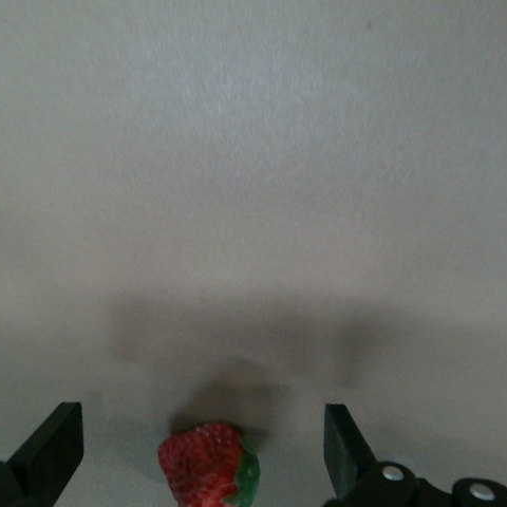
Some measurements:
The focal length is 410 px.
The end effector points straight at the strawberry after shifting 0.4 cm to the right and 0.6 cm down.
